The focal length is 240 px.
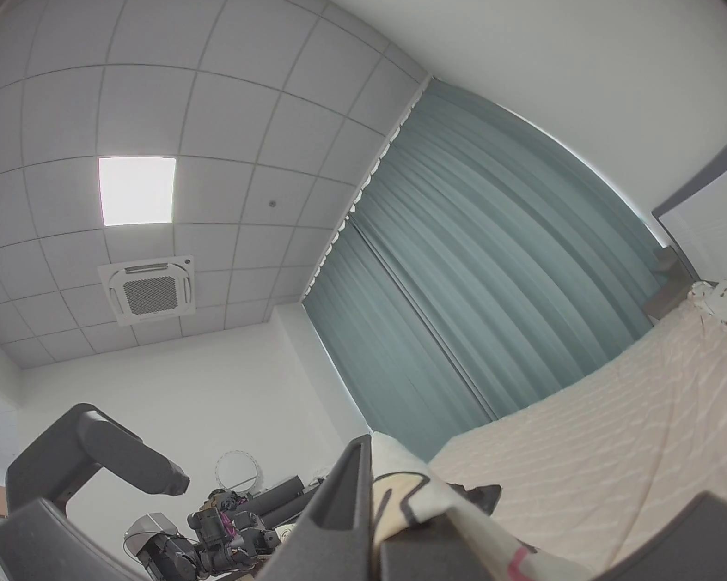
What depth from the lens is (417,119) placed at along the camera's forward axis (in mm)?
1971

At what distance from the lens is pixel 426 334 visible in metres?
2.129

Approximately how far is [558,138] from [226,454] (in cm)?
407.2

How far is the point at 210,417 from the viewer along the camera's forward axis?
89.49 inches

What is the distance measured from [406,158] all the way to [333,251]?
1.412 metres

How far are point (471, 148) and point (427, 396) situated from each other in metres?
2.239

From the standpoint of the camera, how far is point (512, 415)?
1278 millimetres

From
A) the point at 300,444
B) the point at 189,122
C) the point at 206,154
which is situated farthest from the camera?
the point at 300,444

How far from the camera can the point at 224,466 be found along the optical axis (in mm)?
1971

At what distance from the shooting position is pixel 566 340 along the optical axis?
1.298 m

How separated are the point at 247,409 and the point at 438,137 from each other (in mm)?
3542

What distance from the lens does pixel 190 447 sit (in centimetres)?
193.0

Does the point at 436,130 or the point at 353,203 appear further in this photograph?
the point at 353,203

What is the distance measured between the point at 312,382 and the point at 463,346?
6.330 ft

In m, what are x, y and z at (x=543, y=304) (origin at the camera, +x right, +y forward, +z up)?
(1.246, 1.410, -0.076)

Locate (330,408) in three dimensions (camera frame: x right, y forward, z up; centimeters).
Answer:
(-41.2, 274.3, -145.2)

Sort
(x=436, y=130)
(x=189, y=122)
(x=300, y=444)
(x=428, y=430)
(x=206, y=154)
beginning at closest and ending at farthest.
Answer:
1. (x=189, y=122)
2. (x=206, y=154)
3. (x=436, y=130)
4. (x=428, y=430)
5. (x=300, y=444)

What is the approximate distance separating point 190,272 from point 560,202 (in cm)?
318.5

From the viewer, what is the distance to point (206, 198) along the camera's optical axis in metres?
1.717

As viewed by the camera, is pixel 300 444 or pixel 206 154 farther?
pixel 300 444

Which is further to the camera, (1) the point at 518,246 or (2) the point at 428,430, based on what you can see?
(2) the point at 428,430

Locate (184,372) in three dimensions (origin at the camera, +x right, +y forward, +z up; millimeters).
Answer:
(-2252, 2450, -983)

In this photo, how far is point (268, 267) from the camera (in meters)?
2.756
